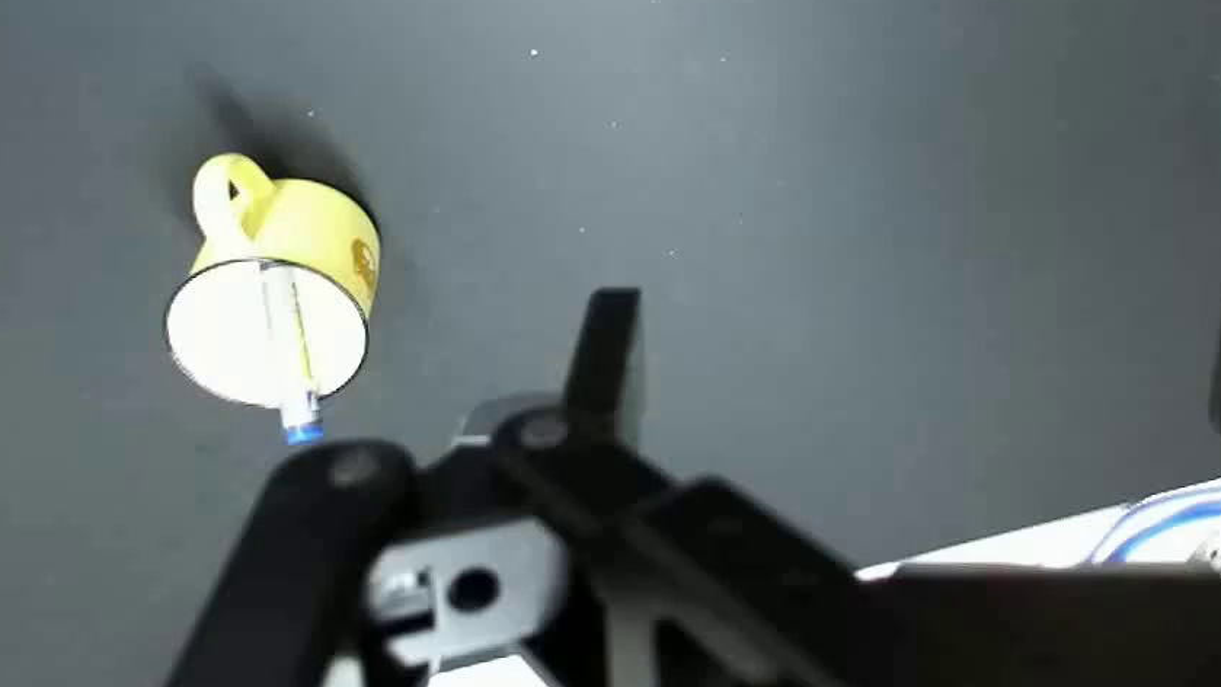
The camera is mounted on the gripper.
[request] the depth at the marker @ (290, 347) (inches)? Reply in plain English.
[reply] In camera coordinates, the marker @ (290, 347) has a depth of 21.1 inches.
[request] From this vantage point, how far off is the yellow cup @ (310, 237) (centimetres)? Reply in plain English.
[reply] In camera coordinates, the yellow cup @ (310, 237) has a depth of 53.7 centimetres.
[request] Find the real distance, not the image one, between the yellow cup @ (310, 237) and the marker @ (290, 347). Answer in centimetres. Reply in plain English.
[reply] The segment joining the yellow cup @ (310, 237) and the marker @ (290, 347) has a length of 5.6 centimetres.
